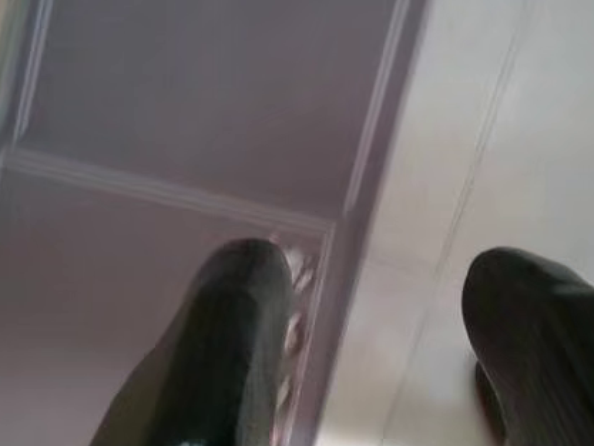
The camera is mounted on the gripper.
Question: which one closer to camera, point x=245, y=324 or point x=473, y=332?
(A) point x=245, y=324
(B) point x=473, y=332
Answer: A

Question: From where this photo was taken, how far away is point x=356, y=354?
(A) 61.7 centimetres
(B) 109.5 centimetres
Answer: A

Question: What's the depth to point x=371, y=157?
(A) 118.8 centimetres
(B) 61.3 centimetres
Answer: B

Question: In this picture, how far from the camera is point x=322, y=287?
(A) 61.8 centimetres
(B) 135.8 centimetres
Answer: A

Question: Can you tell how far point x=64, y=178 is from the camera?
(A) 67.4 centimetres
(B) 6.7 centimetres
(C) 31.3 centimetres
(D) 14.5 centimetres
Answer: A

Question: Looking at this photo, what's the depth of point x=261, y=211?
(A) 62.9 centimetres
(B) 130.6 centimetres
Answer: A

